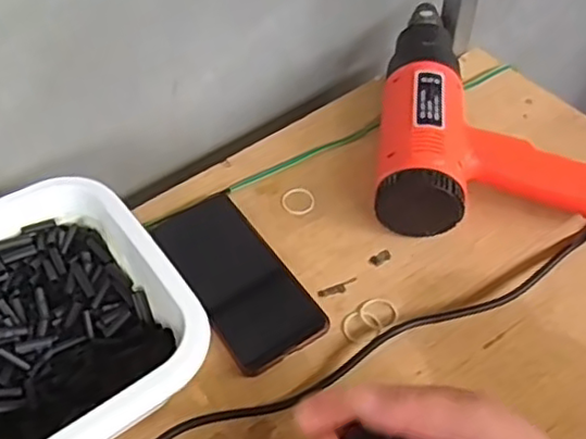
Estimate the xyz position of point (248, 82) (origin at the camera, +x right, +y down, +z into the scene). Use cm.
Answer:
(-4.6, -14.2, 69.7)

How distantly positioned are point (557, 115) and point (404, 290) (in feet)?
0.889

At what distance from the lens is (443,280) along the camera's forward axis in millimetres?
558

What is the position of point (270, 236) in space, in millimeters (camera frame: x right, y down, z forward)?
(-20, 14, 581)

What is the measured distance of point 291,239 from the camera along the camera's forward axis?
58.0cm

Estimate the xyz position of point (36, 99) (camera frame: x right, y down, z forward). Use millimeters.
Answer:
(-214, -100, 554)

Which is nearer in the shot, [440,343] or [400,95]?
[440,343]

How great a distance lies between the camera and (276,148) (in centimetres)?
65.8

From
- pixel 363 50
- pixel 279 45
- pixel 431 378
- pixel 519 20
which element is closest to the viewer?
pixel 431 378

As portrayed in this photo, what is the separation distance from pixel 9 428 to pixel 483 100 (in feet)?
1.737

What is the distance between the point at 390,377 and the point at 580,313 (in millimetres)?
161

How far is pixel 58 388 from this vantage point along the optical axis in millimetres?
457

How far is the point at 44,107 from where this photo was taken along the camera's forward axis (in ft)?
1.843

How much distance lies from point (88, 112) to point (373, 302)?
29.7 cm

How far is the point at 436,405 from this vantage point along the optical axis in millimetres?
352

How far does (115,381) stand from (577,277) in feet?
1.203

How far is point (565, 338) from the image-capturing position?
0.518 meters

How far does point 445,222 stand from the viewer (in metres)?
0.556

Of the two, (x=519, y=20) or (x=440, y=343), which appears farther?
(x=519, y=20)

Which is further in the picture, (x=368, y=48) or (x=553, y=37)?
(x=553, y=37)

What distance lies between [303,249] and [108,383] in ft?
0.651

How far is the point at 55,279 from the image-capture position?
501mm

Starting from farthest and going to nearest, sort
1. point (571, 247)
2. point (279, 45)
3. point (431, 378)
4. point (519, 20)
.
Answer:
point (519, 20)
point (279, 45)
point (571, 247)
point (431, 378)
